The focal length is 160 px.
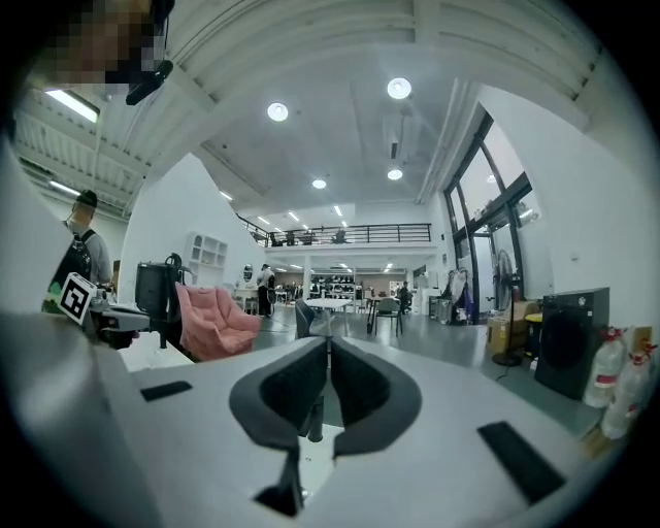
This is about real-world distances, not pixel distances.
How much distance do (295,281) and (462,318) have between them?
6.906m

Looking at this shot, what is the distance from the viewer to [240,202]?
808.7 cm

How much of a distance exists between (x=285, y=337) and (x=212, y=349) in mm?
1813

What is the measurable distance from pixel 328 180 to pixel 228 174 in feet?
15.472

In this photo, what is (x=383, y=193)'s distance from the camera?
20.467ft

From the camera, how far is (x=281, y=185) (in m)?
6.802

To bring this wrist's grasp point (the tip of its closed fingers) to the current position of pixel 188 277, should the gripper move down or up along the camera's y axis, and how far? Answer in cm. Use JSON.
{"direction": "down", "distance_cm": 17.6}

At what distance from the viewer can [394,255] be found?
5793 millimetres

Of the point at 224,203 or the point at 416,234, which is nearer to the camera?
the point at 224,203

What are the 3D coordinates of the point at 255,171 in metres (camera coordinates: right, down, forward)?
(-3.246, -3.977, 5.874)

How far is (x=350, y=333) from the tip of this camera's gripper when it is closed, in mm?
3285

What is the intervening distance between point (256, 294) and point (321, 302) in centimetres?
314.4

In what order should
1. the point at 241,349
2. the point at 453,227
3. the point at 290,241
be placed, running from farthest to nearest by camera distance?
1. the point at 290,241
2. the point at 453,227
3. the point at 241,349

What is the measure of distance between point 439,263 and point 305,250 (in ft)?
17.391

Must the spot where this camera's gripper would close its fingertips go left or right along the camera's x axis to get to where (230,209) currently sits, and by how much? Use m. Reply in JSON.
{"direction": "left", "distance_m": 2.668}

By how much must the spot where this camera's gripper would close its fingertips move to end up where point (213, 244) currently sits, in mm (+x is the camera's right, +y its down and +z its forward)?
(-2705, -466, 3052)

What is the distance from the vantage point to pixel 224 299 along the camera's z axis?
150.1 cm

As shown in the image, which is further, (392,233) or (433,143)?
(392,233)

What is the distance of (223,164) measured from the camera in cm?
517.3

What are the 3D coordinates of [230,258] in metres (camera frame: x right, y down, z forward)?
(-2.604, -0.109, 3.697)

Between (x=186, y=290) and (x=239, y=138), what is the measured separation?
5.989 m

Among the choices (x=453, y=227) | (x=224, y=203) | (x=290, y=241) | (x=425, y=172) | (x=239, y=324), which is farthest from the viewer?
(x=290, y=241)

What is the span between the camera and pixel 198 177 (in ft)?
8.739

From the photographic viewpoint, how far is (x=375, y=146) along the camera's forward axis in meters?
4.588

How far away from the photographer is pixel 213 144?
4.368 meters

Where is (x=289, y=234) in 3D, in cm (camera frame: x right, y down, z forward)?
(-200.1, -138.9, 754.6)
